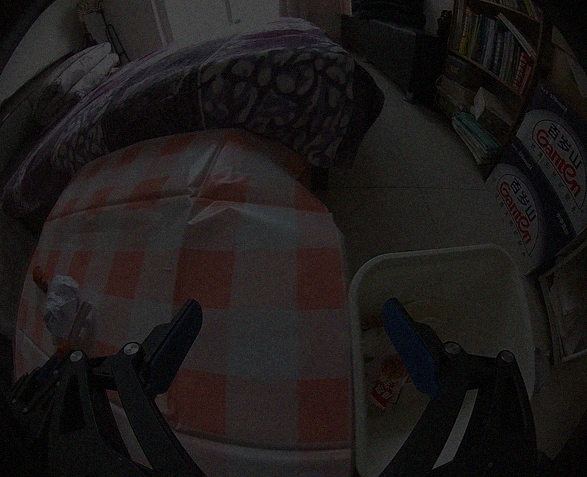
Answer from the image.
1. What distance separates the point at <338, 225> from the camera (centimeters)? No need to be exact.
53 cm
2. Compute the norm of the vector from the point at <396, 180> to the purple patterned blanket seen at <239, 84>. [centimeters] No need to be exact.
49 cm
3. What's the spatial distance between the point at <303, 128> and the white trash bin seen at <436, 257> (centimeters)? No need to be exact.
29 cm
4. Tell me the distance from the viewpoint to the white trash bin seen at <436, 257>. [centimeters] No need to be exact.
19 cm
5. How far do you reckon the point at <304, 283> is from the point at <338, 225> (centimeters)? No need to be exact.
36 cm
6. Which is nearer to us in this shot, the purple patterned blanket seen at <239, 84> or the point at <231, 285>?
the point at <231, 285>
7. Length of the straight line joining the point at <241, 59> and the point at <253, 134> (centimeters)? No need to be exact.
15 cm
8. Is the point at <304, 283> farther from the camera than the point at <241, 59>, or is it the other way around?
the point at <241, 59>
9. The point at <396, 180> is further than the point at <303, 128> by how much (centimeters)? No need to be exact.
24 cm
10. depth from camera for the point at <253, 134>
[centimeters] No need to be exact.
37 cm
